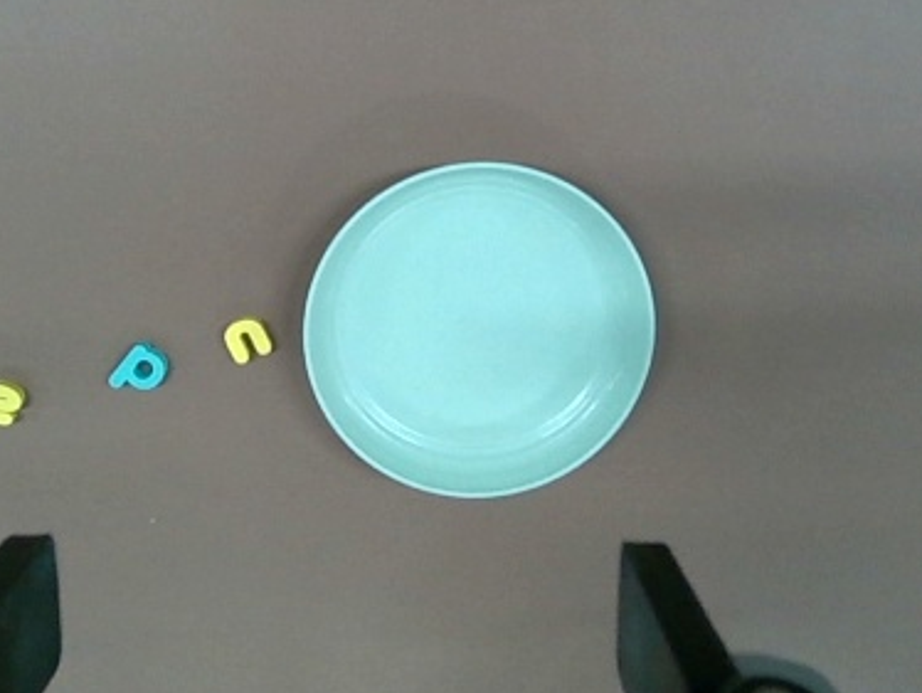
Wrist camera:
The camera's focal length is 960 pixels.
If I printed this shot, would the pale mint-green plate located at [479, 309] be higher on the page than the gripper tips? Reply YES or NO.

YES

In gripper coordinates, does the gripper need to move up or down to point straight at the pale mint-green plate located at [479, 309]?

down

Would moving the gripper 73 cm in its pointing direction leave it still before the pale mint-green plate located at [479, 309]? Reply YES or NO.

NO

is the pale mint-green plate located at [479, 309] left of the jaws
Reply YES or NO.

NO

